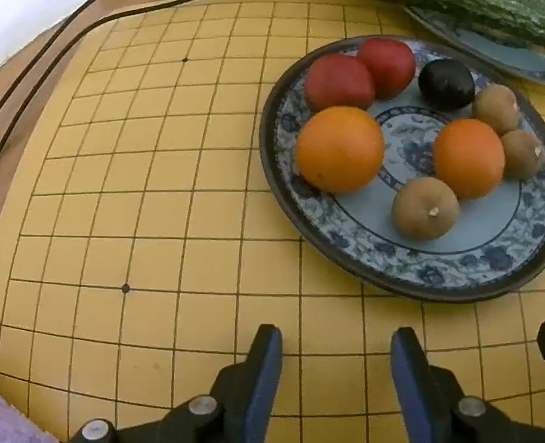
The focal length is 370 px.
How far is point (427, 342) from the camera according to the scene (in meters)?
0.123

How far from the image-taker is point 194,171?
163mm

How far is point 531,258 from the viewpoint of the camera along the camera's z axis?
12.2 centimetres

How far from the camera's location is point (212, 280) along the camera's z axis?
0.140 meters

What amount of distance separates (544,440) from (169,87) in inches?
8.58

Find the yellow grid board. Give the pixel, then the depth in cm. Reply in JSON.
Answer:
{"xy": [159, 204], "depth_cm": 15.6}

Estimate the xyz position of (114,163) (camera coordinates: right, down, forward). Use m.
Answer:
(-0.079, -0.029, 0.168)

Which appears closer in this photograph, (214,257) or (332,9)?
(214,257)

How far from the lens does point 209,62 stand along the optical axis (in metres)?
0.196

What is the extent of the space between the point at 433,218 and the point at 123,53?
21.0 centimetres

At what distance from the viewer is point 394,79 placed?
0.505ft

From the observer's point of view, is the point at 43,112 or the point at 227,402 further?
the point at 43,112

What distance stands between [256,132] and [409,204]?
8.2cm

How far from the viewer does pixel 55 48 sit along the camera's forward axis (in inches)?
8.98

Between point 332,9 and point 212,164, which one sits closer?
point 212,164

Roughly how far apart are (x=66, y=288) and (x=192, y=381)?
71 millimetres

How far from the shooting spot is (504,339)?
12.1 cm

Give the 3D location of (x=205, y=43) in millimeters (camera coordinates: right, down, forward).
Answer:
(-45, -109, 205)
